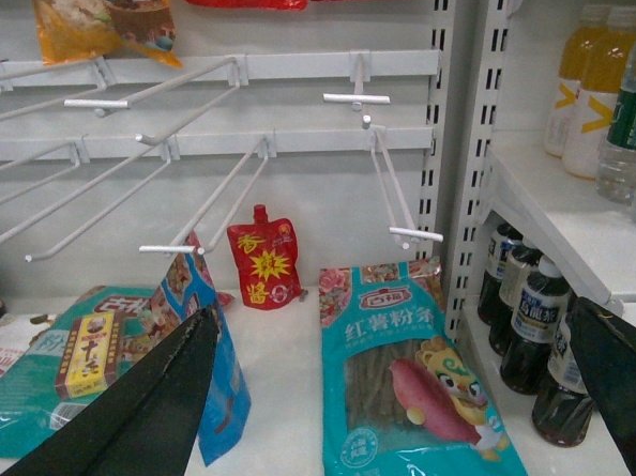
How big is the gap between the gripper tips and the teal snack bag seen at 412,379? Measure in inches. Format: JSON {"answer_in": 16.6}
